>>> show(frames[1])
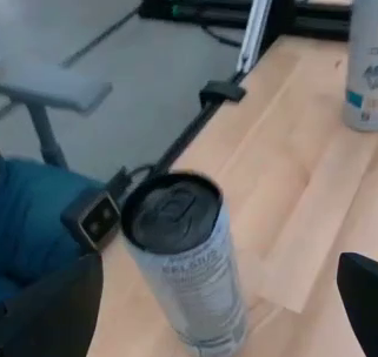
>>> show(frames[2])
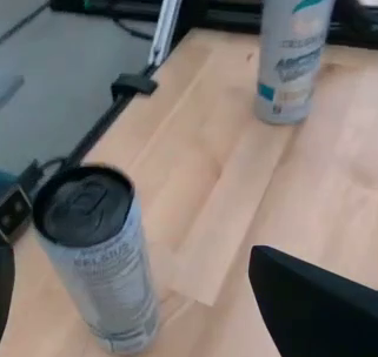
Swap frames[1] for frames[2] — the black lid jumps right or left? left
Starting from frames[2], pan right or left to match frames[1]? left
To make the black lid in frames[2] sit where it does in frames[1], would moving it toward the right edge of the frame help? yes
